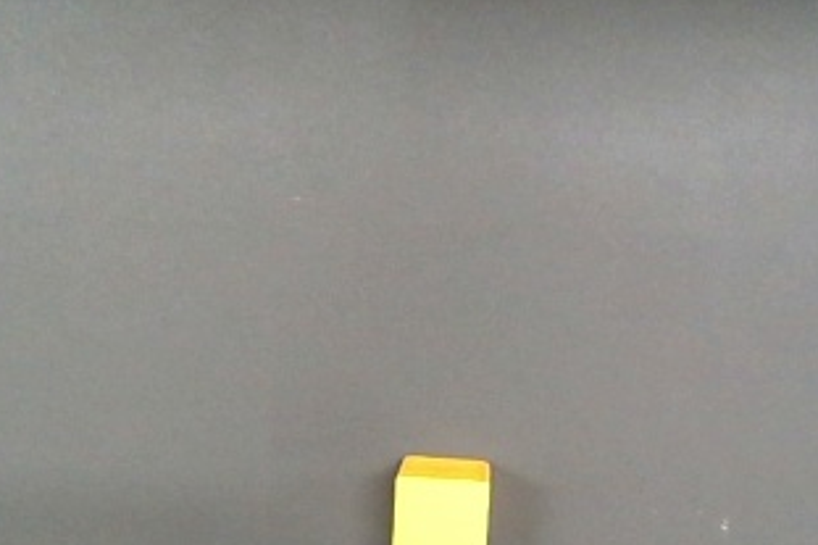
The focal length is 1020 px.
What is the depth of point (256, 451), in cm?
59.1
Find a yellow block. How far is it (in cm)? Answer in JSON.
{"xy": [443, 496], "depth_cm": 53.3}
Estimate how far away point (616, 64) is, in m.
0.555
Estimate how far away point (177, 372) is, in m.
0.584
